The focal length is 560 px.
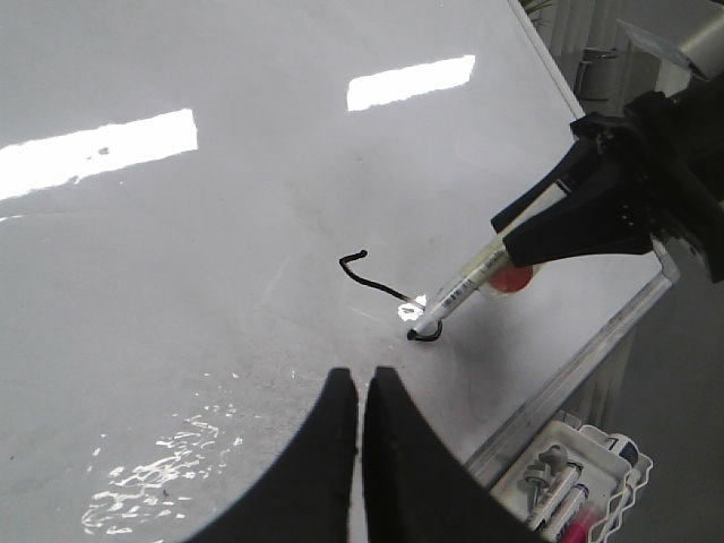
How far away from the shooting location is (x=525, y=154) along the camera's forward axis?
0.519m

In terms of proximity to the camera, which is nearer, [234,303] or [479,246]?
[234,303]

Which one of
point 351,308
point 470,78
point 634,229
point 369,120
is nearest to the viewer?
point 634,229

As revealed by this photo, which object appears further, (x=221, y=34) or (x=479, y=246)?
(x=479, y=246)

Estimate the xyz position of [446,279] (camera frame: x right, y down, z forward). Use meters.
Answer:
(0.059, 0.022, 0.396)

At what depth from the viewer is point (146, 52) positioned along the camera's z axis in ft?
1.041

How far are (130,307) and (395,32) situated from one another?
32.5 cm

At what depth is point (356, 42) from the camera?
0.435m

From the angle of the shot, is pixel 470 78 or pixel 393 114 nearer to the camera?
pixel 393 114

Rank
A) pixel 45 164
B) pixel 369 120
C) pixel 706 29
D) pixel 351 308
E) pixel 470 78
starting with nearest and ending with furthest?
pixel 706 29 < pixel 45 164 < pixel 351 308 < pixel 369 120 < pixel 470 78

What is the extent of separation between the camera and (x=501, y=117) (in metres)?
0.520

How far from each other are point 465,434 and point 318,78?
260 mm

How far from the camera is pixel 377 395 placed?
9.8 centimetres

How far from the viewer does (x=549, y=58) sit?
61.9 centimetres

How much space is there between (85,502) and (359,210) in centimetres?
22.2

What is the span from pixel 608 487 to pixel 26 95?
1.872 ft

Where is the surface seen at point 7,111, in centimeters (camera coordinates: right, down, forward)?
(-16.5, -6.4, 26.2)

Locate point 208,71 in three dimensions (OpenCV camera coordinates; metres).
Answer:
(-0.093, -0.107, 0.339)

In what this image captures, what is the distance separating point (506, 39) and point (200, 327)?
456mm

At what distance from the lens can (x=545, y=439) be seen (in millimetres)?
578

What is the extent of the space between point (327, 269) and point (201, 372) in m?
0.099

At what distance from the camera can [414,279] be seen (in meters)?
0.378

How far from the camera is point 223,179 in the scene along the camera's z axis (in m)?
0.318
